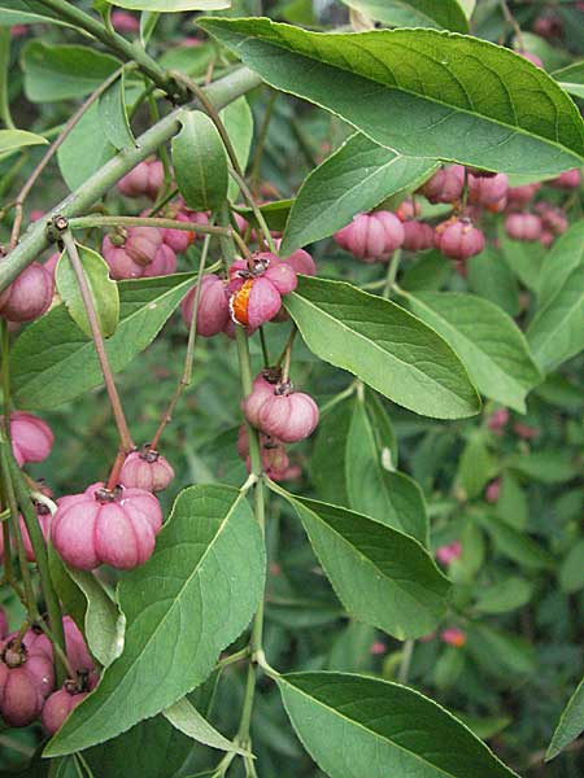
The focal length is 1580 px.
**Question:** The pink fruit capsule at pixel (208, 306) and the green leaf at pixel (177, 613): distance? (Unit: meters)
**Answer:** approx. 0.052 m

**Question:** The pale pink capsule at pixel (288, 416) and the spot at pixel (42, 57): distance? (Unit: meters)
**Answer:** approx. 0.129 m

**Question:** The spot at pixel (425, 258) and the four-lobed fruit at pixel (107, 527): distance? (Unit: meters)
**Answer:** approx. 0.132 m

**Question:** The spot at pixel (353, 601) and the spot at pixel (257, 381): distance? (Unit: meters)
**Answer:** approx. 0.038 m

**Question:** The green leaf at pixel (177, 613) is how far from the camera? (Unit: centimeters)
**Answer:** approx. 22.6 cm

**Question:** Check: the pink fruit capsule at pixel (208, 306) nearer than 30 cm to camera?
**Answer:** yes

